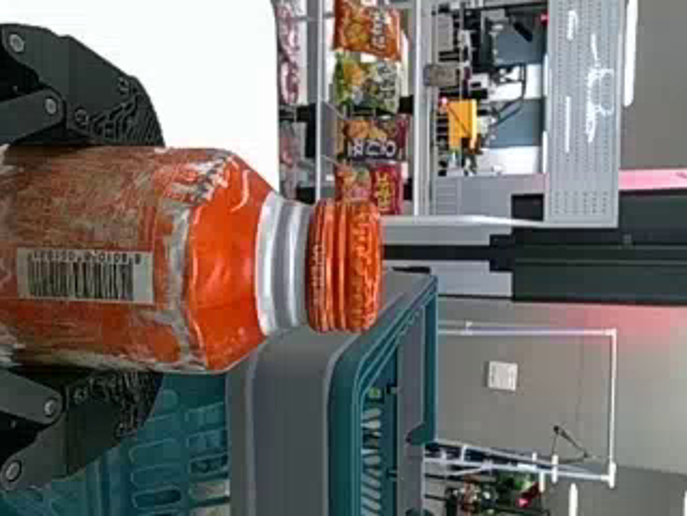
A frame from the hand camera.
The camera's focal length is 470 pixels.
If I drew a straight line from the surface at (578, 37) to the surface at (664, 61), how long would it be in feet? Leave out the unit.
12.9
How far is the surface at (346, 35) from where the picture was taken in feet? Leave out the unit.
4.6
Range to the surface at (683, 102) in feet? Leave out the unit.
12.7
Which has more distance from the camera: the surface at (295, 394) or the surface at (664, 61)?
surface at (664, 61)
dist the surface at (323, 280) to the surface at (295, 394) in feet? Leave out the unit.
0.3
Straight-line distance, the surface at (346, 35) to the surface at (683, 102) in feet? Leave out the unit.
12.4
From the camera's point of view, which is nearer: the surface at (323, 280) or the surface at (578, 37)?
surface at (323, 280)
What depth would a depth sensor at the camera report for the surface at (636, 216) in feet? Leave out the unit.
4.4
